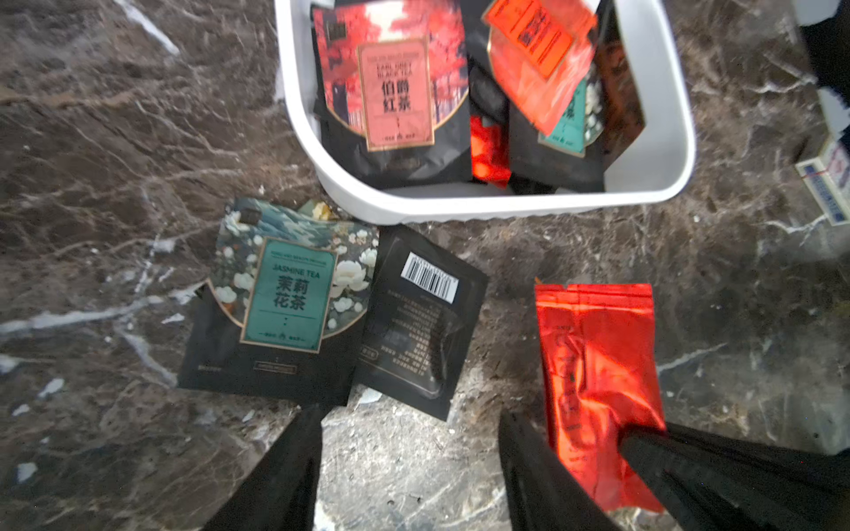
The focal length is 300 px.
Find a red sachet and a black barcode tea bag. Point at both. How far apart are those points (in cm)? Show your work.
Red sachet: pixel (597, 321), depth ≈ 12.6 cm
Black barcode tea bag: pixel (429, 288), depth ≈ 18.4 cm
Offset in the image plane ≈ 6.9 cm
Depth offset = 18.4 - 12.6 = 5.8 cm
Straight-line distance = √(offset in the image plane² + depth offset²) = √(6.9² + 5.8²) = 9.0 cm
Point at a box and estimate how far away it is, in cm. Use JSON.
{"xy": [647, 175], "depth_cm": 19.7}
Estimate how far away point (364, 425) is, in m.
0.17
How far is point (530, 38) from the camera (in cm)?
16.6
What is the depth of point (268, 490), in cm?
6.5
